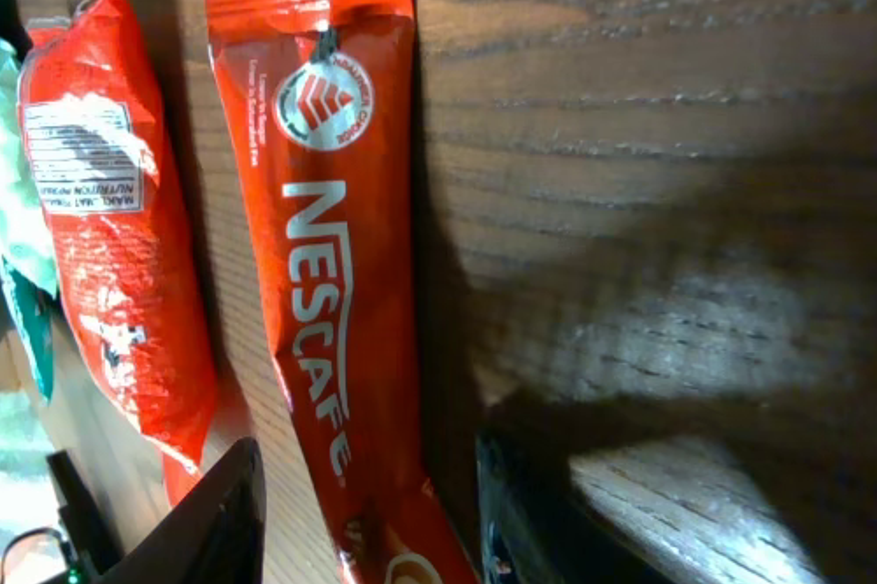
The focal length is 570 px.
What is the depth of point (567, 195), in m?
0.073
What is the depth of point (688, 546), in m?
0.071
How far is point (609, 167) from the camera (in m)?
0.068
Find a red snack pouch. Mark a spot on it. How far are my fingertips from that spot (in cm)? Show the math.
Where the fingertips would meet: at (355, 480), depth: about 9.5 cm
Red snack pouch: at (90, 109), depth: about 15.0 cm
Forward = object depth - fingertip depth = 15.0 - 9.5 = 5.5 cm
Right of the fingertips: about -7.0 cm
Down from the fingertips: about -7.8 cm
Distance = sqrt(forward^2 + right^2 + down^2) = sqrt(5.5^2 + (-7.0)^2 + (-7.8)^2) = 11.8 cm
